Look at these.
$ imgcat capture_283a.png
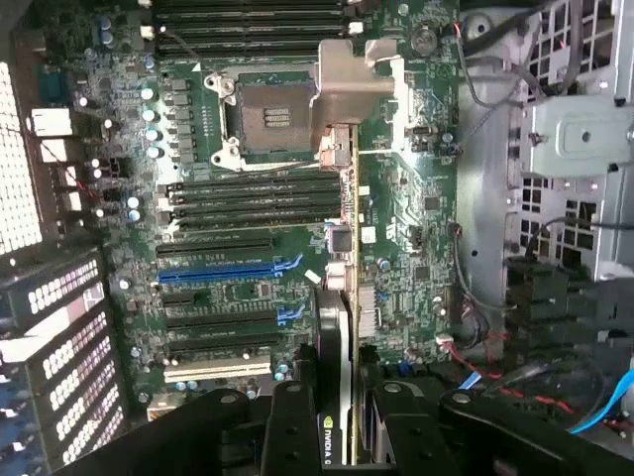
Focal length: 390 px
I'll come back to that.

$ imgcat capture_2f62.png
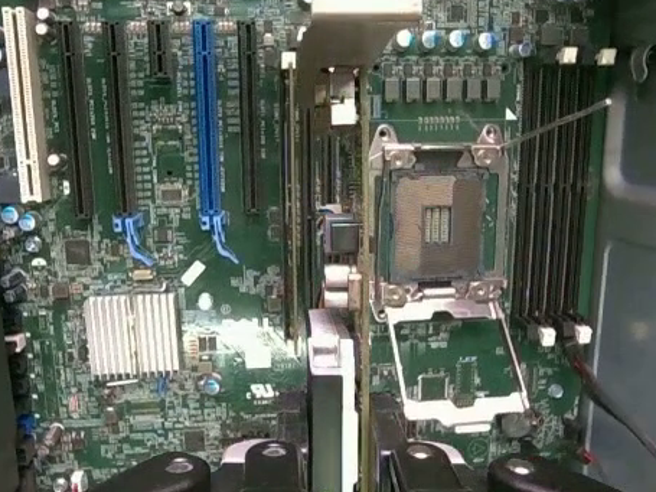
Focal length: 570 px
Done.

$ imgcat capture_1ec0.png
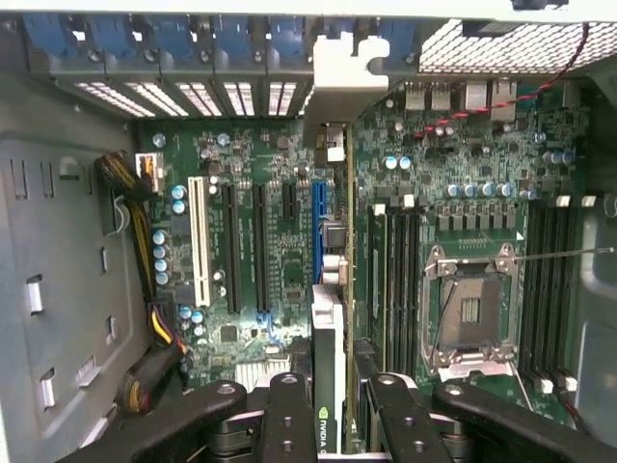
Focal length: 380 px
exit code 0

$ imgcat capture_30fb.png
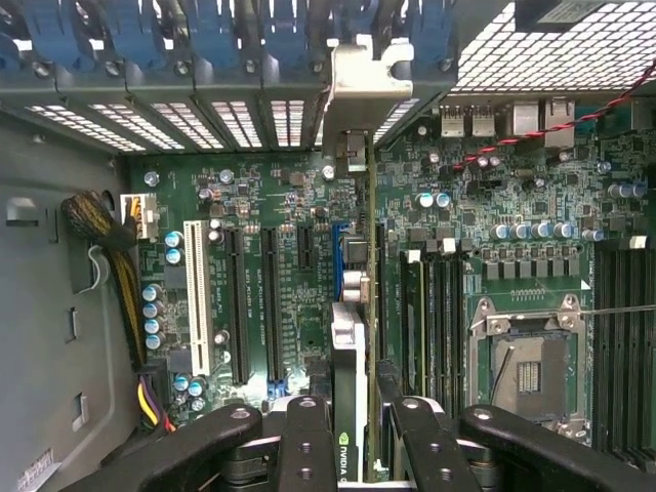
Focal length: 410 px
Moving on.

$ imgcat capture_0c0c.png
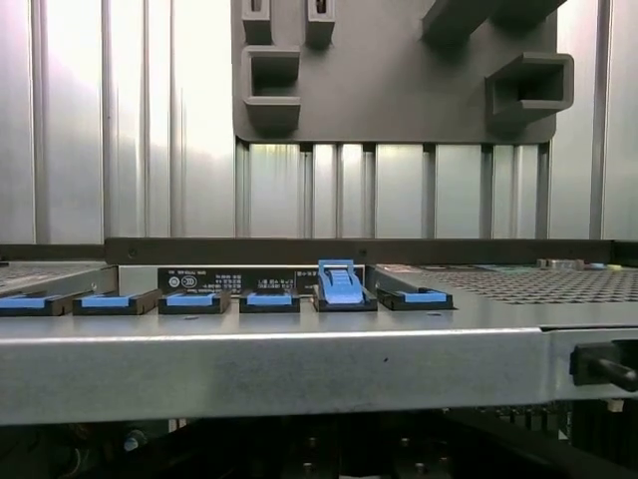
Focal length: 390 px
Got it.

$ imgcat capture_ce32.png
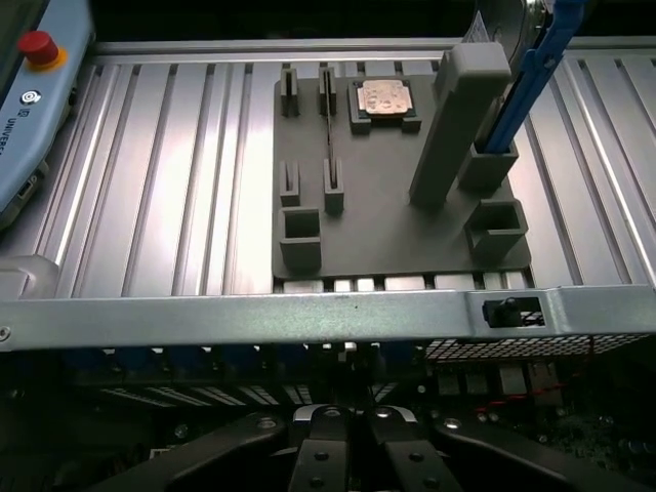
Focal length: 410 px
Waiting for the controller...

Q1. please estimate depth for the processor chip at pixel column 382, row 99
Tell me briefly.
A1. Roughly 39 cm from the viewpoint.

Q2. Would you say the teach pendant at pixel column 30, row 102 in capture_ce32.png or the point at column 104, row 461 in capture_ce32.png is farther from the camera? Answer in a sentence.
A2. The more distant is the teach pendant at pixel column 30, row 102 in capture_ce32.png.

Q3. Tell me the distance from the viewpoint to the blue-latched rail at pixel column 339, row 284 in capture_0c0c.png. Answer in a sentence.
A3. The depth is 11 cm.

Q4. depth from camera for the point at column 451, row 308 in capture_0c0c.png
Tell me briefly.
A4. Maybe 10 cm.

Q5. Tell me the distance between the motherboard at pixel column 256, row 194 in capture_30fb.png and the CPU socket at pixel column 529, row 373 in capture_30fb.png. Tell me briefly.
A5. Just about 20 cm.

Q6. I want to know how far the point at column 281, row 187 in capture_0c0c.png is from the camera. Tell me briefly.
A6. 25 cm, roughly.

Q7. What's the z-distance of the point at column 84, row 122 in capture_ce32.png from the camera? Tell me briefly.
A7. About 40 cm from the camera.

